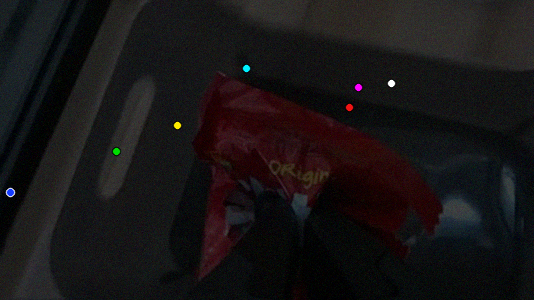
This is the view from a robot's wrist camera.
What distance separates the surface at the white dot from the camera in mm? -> ~229 mm.
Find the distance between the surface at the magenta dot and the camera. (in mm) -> ~232 mm.
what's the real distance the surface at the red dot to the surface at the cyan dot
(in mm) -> ~66 mm.
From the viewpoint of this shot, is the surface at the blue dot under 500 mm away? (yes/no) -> Yes.
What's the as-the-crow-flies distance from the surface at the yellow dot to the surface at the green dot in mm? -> ~40 mm.
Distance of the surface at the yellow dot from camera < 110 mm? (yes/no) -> No.
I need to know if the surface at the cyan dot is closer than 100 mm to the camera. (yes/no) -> No.
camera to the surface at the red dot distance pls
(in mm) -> ~231 mm.
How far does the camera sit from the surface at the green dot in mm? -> ~196 mm.
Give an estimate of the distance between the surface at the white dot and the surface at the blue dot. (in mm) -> ~243 mm.
